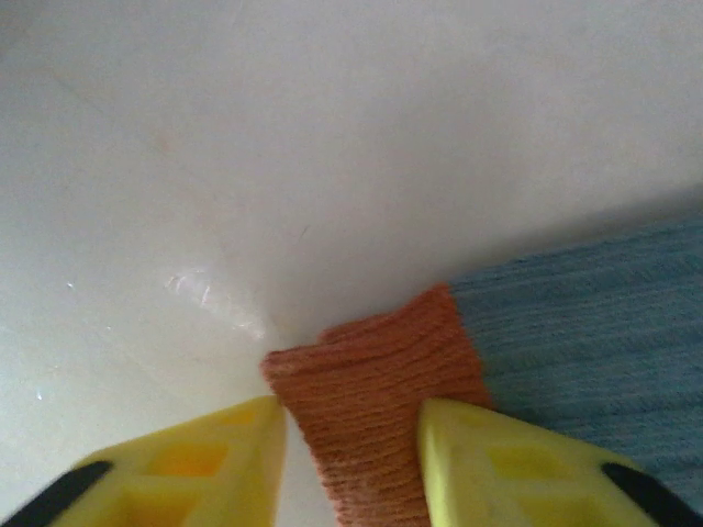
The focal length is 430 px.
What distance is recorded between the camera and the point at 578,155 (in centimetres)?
7.4

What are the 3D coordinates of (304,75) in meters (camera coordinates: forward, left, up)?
(0.079, 0.008, 0.035)

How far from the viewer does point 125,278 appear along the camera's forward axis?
9.9cm

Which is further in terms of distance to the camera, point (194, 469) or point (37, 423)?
point (37, 423)

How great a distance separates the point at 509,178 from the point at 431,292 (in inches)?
1.01

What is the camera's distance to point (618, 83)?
70 millimetres

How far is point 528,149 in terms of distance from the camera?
7.6 cm

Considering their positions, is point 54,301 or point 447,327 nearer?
point 447,327

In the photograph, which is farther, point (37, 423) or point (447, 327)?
point (37, 423)

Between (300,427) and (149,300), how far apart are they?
45mm

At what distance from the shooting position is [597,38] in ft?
0.227

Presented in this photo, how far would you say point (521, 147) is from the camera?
76mm

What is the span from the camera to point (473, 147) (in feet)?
0.254

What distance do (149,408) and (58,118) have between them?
7.1 centimetres

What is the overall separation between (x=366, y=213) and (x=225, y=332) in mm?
43

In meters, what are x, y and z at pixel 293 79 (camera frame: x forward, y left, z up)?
(0.080, 0.010, 0.034)

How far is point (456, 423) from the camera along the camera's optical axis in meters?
0.077
